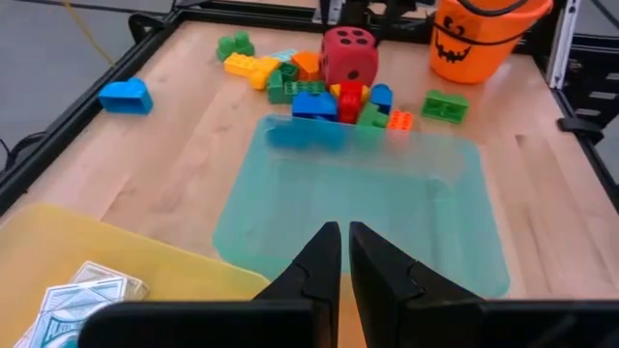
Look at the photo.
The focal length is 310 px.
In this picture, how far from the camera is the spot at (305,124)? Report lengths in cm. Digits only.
39.3
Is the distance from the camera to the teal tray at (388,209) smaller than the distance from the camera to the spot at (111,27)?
yes
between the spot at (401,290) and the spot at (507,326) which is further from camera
spot at (401,290)
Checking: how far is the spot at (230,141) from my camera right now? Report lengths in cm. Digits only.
44.1
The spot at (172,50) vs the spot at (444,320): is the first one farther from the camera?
yes
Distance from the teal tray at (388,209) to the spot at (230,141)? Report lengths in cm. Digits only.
23.4
